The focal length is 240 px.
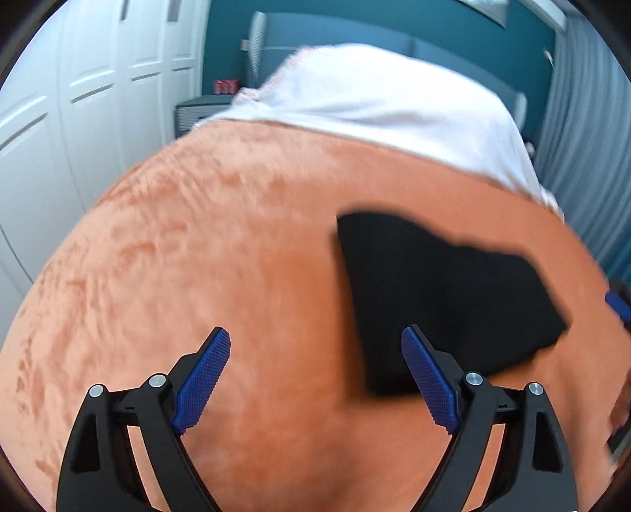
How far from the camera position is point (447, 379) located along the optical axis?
0.228 feet

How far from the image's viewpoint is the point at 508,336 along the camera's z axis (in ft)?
0.563

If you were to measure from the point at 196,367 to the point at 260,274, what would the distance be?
170 mm

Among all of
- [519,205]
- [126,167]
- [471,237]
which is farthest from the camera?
[126,167]

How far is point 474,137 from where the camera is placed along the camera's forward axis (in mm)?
658

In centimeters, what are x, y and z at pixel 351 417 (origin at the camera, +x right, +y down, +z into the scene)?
(2.7, 11.5, 15.8)

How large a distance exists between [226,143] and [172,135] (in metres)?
1.091

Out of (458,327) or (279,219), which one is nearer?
(458,327)

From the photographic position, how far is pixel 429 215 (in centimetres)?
39.5

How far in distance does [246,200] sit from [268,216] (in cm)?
5.3

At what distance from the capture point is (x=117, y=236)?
9.54 inches

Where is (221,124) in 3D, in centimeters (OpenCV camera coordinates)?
(-29.6, -43.8, 63.2)

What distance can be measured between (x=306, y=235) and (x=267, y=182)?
14.9cm

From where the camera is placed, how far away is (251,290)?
0.230 metres

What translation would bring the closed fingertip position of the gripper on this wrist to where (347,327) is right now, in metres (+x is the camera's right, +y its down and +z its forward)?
(0.028, 0.022, 0.087)

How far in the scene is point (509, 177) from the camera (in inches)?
28.25

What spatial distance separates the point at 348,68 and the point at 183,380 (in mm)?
1014

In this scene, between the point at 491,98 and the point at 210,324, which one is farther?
the point at 491,98

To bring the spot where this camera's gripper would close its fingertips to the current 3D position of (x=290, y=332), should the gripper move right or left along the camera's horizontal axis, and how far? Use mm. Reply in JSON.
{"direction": "left", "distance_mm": 23}

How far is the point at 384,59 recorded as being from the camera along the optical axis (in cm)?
67.2

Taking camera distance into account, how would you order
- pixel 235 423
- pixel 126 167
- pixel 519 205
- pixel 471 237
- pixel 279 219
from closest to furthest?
1. pixel 235 423
2. pixel 279 219
3. pixel 471 237
4. pixel 519 205
5. pixel 126 167

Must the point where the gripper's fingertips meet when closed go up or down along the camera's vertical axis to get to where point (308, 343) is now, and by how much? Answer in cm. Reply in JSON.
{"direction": "down", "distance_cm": 3.1}

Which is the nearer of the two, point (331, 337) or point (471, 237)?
point (331, 337)

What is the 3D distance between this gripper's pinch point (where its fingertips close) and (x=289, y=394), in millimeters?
75

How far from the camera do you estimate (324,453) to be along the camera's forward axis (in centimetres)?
13.6

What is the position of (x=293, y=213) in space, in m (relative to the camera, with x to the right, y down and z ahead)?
(-0.032, -0.071, 0.331)

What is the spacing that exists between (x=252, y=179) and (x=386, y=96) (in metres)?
0.606
